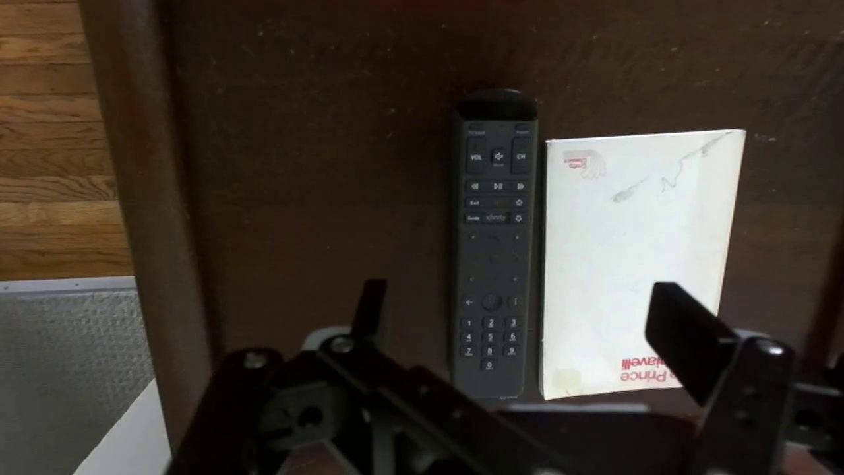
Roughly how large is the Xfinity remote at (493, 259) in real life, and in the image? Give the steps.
Physical size ≈ 19.5 cm
Edges: (493, 397), (495, 90)
Size in the image = √((495 − 493)² + (397 − 90)²) = 307 px
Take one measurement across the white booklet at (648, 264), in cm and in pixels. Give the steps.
Physical size ≈ 12.4 cm
Edges: (544, 262), (725, 266)
Size in the image = √((725 − 544)² + (266 − 262)²) = 181 px
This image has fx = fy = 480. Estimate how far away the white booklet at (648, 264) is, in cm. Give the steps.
Depth = focal length × physical size ÷ size in the image = 480 × 12.4 ÷ 181 = 32.9 cm
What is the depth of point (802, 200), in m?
0.321
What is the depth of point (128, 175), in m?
0.280
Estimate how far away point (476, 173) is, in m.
0.269
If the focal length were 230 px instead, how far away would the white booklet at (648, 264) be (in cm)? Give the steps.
Depth = focal length × physical size ÷ size in the image = 230 × 12.4 ÷ 181 = 15.8 cm
